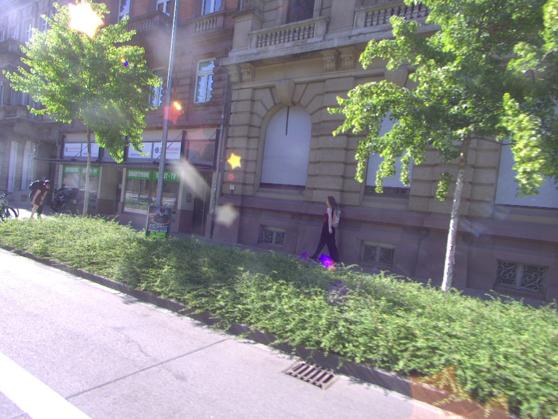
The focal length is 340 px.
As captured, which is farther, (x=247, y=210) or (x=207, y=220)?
(x=207, y=220)

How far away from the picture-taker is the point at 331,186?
1073 centimetres

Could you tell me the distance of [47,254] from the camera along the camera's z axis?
23.1ft

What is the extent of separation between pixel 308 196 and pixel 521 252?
578 cm

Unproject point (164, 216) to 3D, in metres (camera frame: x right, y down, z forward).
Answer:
(-3.16, 0.18, 9.33)

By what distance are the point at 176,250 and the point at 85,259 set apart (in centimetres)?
177

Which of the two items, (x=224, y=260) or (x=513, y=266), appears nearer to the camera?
(x=224, y=260)

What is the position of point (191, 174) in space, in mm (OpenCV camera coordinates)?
(-3732, -1445, 14524)

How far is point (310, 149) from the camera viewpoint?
11.5m

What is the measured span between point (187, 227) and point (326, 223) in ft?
23.1

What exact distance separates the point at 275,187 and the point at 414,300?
7948 mm

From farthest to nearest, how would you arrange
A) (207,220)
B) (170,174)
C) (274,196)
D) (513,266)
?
(170,174)
(207,220)
(274,196)
(513,266)

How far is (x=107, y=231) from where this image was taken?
8.01 meters

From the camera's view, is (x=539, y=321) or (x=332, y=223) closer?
(x=539, y=321)

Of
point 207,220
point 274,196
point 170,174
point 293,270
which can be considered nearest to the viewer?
point 293,270

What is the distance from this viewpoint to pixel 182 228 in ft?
46.8

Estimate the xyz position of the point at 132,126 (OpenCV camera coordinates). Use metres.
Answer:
(-4.63, -2.52, 10.74)

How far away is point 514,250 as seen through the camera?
848 centimetres

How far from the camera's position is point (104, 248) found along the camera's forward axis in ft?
22.7

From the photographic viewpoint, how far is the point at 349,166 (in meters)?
10.7

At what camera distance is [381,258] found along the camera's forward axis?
1012cm

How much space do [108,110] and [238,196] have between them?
196 inches

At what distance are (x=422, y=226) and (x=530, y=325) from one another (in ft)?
17.7
